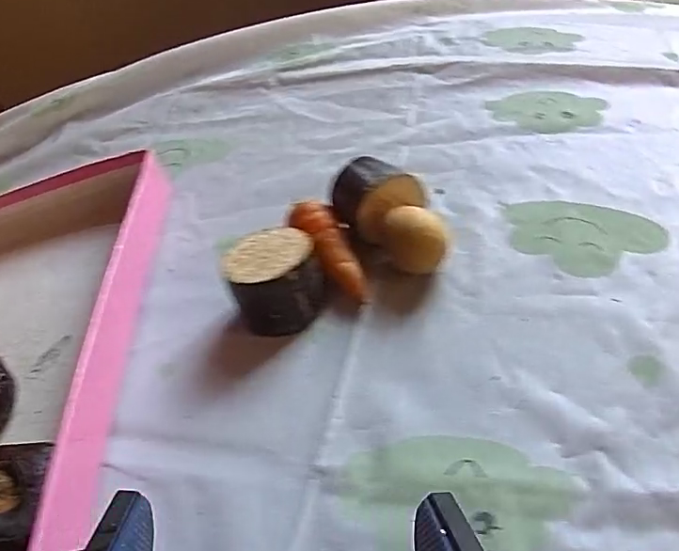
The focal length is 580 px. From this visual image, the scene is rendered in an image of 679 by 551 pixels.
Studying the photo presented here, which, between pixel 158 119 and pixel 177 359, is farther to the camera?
pixel 158 119

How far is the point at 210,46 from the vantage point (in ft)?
1.38

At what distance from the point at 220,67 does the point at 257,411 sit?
30.5 cm

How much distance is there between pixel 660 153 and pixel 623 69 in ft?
0.30

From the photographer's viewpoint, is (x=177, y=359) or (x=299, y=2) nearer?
(x=177, y=359)

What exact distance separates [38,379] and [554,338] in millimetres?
207

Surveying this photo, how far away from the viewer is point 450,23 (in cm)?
38.6

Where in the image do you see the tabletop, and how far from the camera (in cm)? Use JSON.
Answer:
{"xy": [616, 410], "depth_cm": 16.1}

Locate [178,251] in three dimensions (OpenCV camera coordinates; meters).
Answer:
(-0.077, -0.012, 0.269)

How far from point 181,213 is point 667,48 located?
32.4cm

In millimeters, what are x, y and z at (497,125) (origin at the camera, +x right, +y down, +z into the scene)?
(82, -79, 286)

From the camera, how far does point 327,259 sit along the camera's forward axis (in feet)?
0.73

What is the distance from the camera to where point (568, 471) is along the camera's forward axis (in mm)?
151

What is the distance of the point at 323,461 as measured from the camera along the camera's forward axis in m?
0.17

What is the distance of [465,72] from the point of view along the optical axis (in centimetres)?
33.0

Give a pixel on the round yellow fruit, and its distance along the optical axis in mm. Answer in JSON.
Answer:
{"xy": [416, 238], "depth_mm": 211}

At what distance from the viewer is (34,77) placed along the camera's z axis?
1.47m

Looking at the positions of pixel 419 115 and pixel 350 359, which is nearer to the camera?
pixel 350 359

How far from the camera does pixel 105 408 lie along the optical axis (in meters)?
0.20
